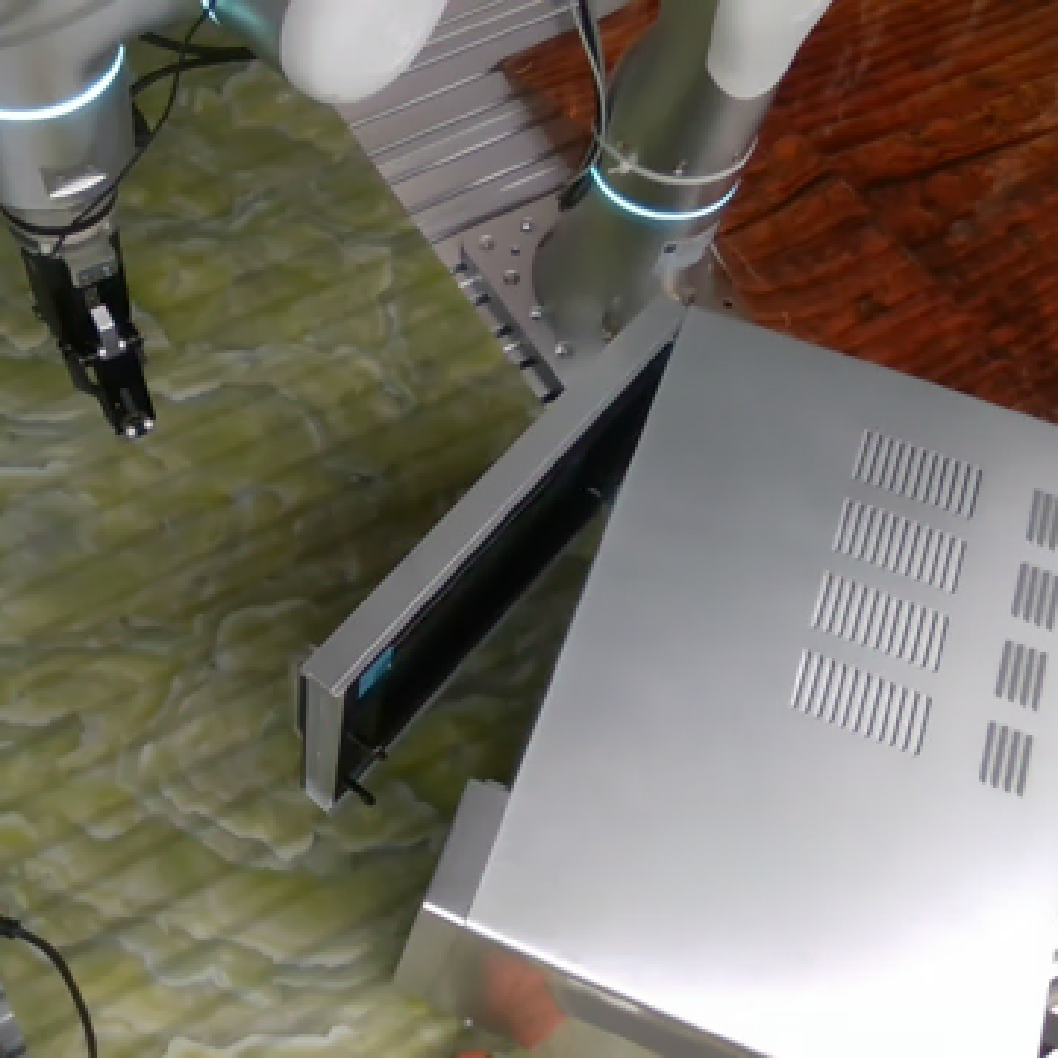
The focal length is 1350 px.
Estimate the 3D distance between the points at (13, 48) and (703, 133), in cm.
56.2
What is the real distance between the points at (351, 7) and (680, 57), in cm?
43.0
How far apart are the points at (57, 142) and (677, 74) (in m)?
0.49
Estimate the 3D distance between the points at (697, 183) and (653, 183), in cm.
3.3
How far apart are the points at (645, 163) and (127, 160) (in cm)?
46.4
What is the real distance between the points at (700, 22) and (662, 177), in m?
0.15
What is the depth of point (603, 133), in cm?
106.8
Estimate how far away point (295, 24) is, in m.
0.62
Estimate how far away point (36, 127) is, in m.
0.69
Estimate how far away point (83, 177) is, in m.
0.73
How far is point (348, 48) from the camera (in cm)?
62.6
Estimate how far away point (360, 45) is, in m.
0.63
